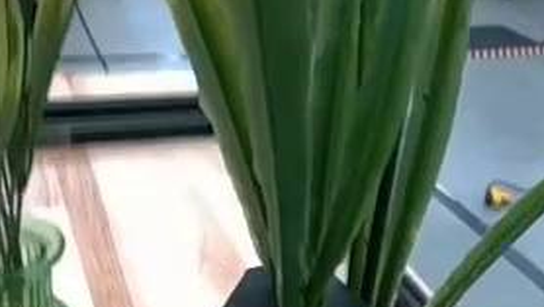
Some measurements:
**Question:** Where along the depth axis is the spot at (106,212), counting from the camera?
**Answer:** 55 centimeters

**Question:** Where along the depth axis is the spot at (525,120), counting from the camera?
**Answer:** 319 centimeters

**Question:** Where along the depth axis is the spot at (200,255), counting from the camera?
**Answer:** 52 centimeters

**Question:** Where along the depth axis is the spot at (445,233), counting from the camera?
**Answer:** 222 centimeters

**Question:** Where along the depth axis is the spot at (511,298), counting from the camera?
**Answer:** 202 centimeters

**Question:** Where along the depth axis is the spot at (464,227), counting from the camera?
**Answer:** 227 centimeters

